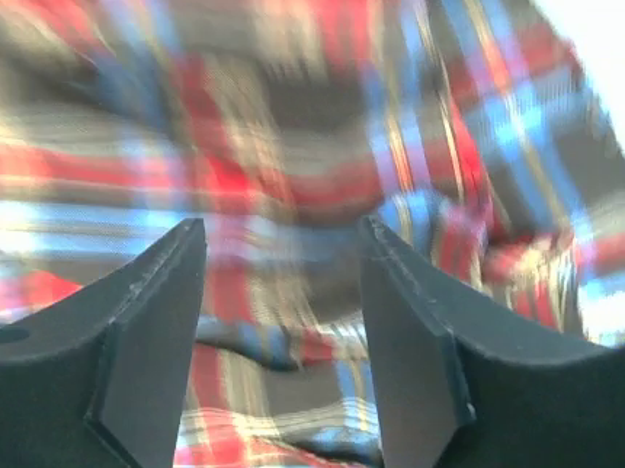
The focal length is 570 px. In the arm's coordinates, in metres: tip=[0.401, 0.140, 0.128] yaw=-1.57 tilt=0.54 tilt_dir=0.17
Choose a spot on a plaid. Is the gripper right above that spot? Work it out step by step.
Plaid: pixel (257, 93)
Where the gripper would land: (309, 116)
Gap right in the image ≈ -0.023 m
Gap up in the image ≈ 0.010 m
Image right, in the arm's axes = (cos(yaw), sin(yaw)) = (cos(-1.57), sin(-1.57)) = (0.001, -1.000)
Image up, in the arm's axes = (-sin(yaw), cos(yaw)) = (1.000, 0.001)
Move = gap right × image right + gap up × image up = -0.023 × (0.001, -1.000) + 0.010 × (1.000, 0.001) = (0.010, 0.023) m
Target = tip + move = (0.401, 0.140) + (0.010, 0.023) = (0.411, 0.163) m
Distance to move = √(0.010² + 0.023²) = 0.025 m
Lined up (within 0.02 m)? 0.025 ≥ 0.02, so no
